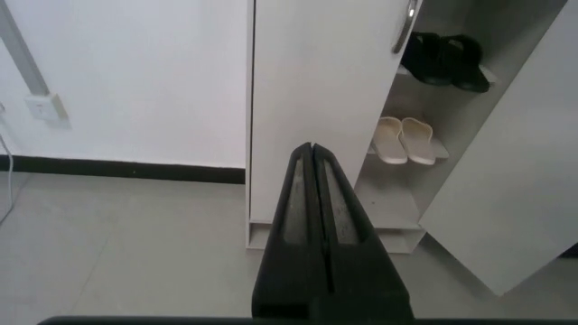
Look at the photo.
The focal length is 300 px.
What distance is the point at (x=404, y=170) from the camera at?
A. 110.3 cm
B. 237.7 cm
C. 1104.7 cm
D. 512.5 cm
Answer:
A
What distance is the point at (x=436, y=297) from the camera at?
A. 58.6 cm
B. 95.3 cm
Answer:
B
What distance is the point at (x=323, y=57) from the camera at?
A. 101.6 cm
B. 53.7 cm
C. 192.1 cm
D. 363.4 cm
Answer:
B
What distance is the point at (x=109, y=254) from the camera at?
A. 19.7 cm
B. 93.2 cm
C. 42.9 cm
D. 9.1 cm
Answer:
B
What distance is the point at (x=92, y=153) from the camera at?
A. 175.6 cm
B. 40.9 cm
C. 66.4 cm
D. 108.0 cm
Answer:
D
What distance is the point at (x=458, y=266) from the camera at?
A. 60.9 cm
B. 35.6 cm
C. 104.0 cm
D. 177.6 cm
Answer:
C
